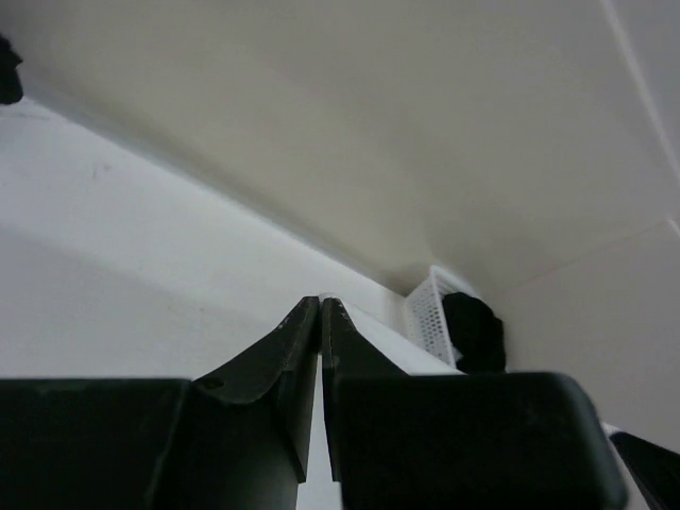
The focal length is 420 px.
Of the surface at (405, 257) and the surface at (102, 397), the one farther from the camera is the surface at (405, 257).
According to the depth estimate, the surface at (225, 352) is 53.3 cm from the camera.
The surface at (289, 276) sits 68.8 cm from the camera.
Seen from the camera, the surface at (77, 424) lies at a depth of 3.2 cm.
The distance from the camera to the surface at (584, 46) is 50.7 cm.
